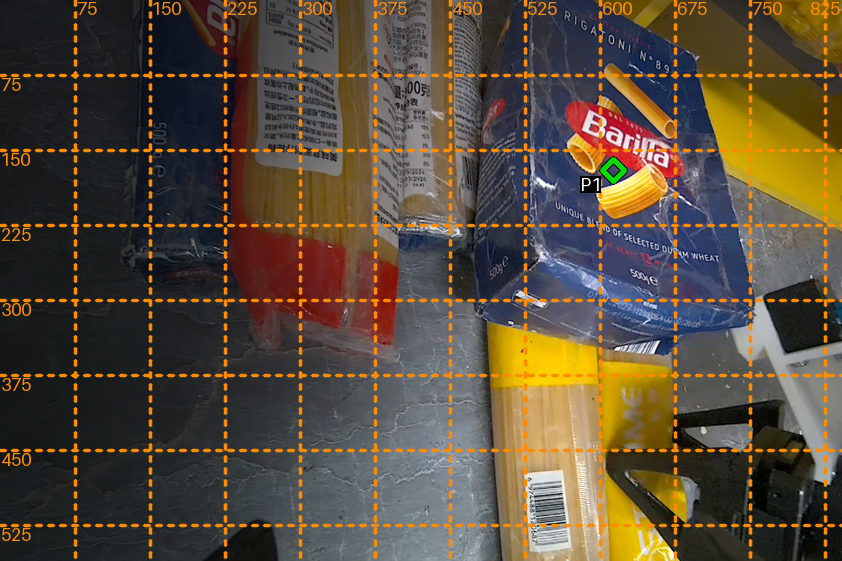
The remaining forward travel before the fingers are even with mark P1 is 18 cm.
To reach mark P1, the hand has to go right.
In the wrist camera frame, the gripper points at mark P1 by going up.
